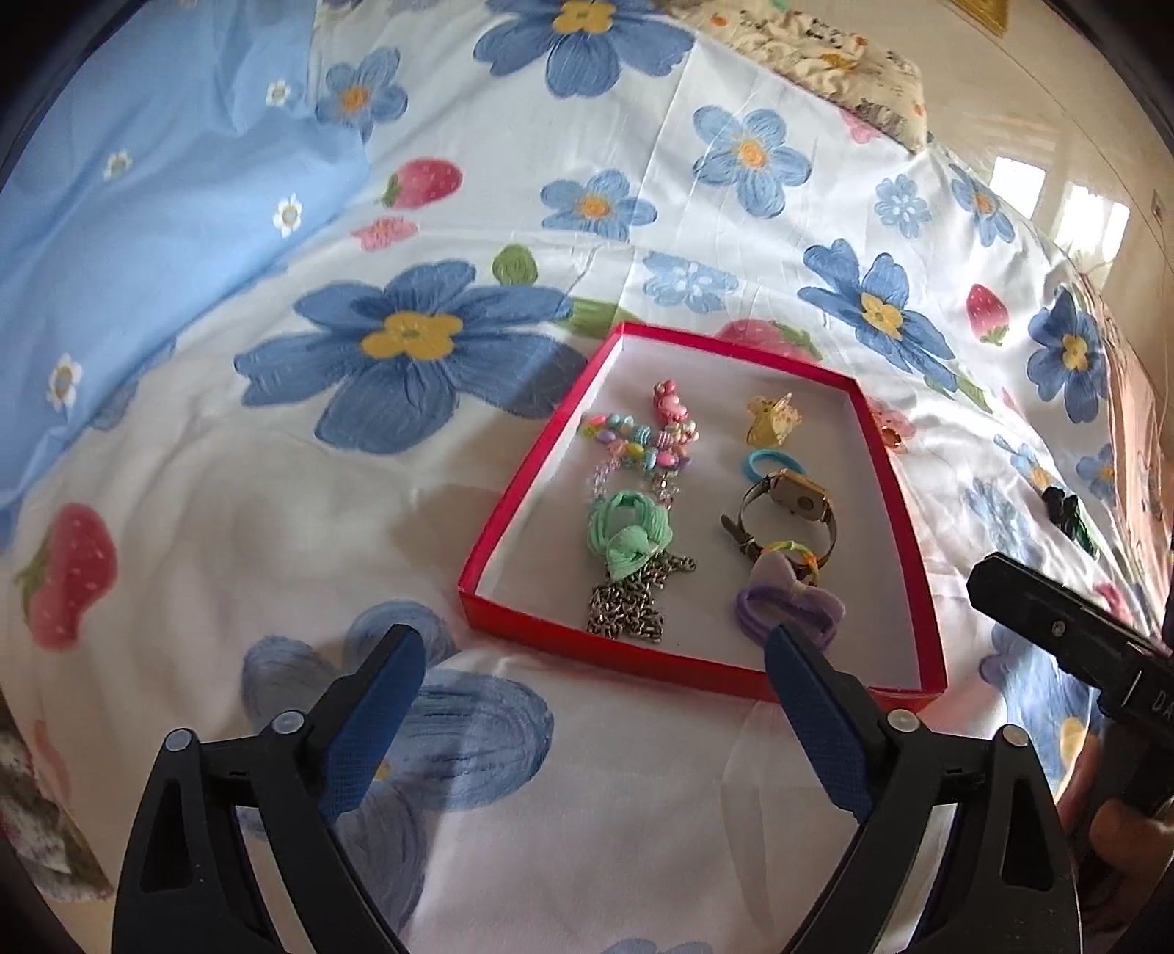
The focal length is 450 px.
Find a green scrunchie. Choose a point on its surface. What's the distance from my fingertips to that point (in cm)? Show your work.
Where the fingertips would meet: pixel (593, 621), depth ≈ 13.1 cm
Green scrunchie: pixel (625, 551), depth ≈ 19.9 cm
Forward = object depth - fingertip depth = 19.9 - 13.1 = 6.8 cm
Right of the fingertips ≈ 1.4 cm
Down from the fingertips ≈ -1.4 cm
Distance = sqrt(forward^2 + right^2 + down^2) = sqrt(6.8^2 + 1.4^2 + (-1.4)^2) = 7.1 cm
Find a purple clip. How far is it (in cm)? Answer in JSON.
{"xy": [813, 610], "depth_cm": 18.4}
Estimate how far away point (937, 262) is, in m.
0.502
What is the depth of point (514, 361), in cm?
31.4
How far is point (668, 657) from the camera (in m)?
0.156
